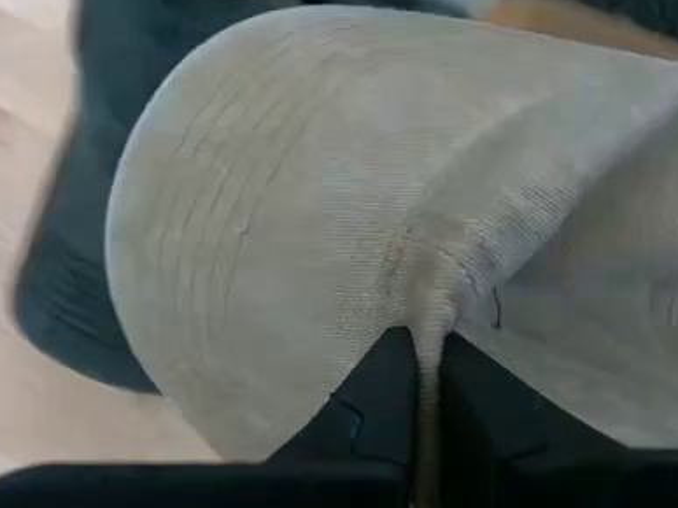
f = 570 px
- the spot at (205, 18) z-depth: 263 mm
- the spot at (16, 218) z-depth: 283 mm
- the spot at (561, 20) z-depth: 196 mm
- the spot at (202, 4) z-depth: 265 mm
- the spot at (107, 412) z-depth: 257 mm
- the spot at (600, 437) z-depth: 61 mm
